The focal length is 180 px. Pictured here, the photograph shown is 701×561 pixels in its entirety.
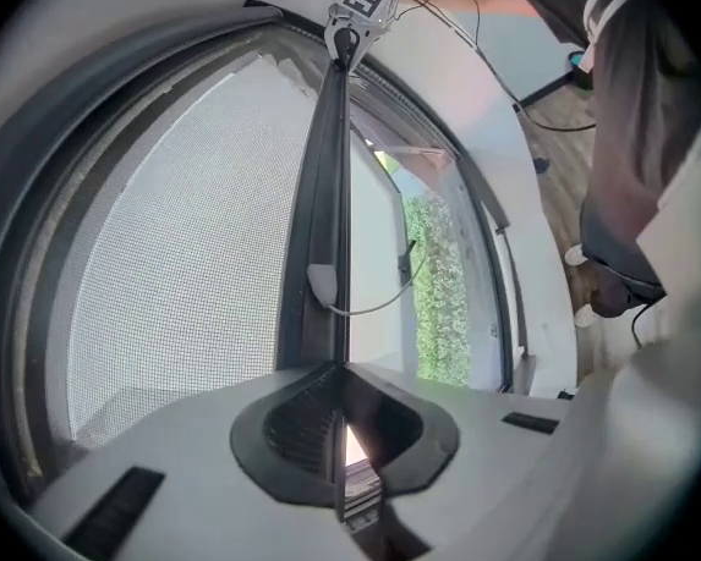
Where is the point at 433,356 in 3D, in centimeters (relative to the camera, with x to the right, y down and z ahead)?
(170.1, 156.0, 350.6)

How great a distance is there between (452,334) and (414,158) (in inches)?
134.84

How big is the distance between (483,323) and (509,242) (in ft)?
3.270

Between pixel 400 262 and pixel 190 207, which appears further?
pixel 400 262

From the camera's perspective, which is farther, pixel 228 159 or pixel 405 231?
pixel 405 231

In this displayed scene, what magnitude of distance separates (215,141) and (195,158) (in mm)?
51

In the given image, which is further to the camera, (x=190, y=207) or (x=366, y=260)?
(x=366, y=260)

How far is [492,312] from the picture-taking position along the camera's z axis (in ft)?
1.549

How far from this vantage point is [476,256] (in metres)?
0.541

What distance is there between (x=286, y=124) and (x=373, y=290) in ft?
1.514

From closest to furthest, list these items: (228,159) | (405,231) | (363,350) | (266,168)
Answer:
1. (228,159)
2. (266,168)
3. (363,350)
4. (405,231)

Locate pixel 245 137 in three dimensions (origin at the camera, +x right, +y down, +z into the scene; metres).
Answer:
(-0.176, -0.241, 0.233)

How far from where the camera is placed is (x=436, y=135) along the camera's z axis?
509mm

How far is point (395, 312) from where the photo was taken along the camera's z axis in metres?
0.617

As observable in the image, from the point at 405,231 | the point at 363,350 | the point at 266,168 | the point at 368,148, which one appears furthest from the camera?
the point at 405,231

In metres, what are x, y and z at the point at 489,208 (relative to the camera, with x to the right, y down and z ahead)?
(0.859, -0.429, 0.939)

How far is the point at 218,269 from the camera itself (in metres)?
0.195

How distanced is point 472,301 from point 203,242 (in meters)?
0.681

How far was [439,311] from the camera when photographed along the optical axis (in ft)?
11.717

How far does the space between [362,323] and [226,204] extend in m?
0.364

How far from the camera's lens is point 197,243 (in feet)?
0.575

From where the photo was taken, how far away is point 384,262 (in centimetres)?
59.5

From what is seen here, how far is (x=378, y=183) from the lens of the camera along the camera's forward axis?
692mm
